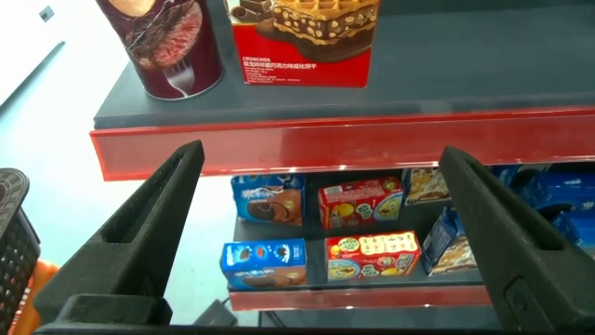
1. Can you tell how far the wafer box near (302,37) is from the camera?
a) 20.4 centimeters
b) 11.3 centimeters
a
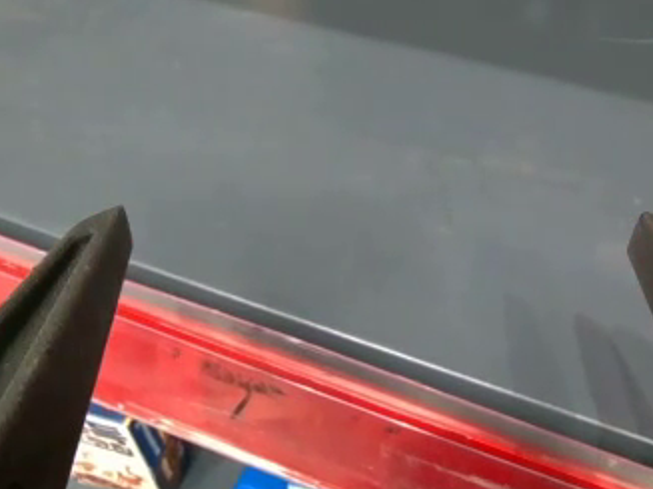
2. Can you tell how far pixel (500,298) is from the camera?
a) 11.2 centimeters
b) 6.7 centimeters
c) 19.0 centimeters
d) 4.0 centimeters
c
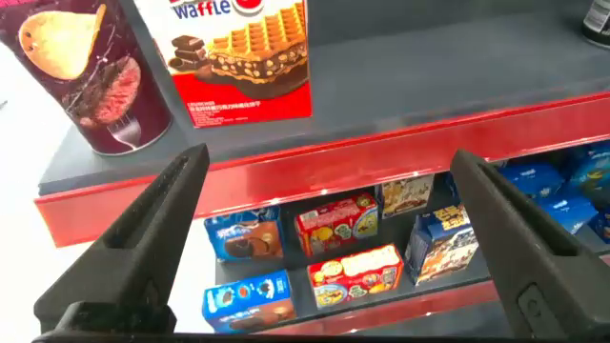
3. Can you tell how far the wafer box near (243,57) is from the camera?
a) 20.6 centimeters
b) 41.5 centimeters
a
